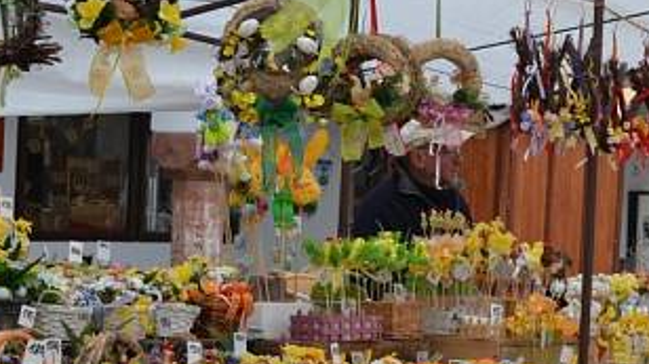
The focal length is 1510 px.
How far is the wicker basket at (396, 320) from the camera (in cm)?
641.8
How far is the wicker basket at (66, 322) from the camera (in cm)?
530.1
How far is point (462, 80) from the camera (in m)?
5.609
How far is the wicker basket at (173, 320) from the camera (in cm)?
564.1
